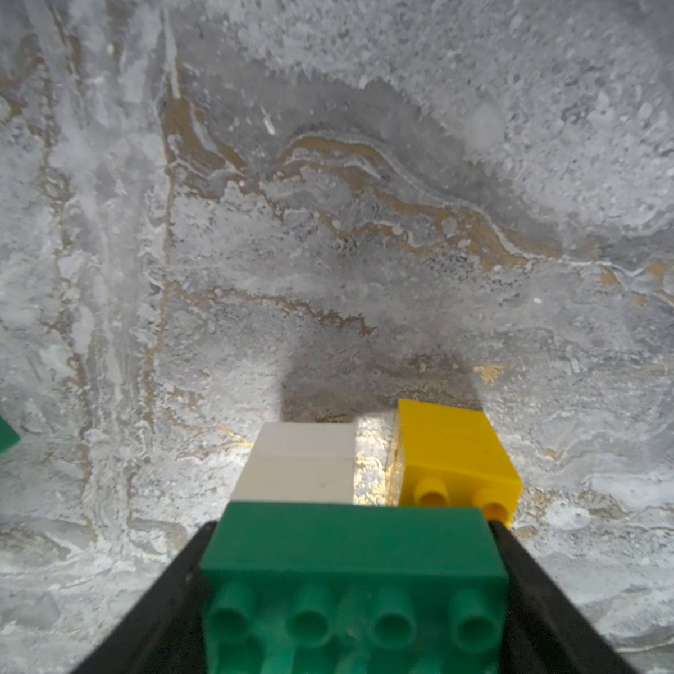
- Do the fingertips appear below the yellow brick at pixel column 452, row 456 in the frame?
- yes
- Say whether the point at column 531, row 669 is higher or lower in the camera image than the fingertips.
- lower
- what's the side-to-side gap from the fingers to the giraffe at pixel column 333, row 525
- 0.2 inches left
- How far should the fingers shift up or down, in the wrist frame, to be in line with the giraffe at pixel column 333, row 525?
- 0.7 inches up
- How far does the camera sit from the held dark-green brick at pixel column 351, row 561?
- 2.8 inches
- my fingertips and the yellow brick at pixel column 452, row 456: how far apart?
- 1.3 inches
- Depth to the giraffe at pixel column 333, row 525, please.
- 3.1 inches
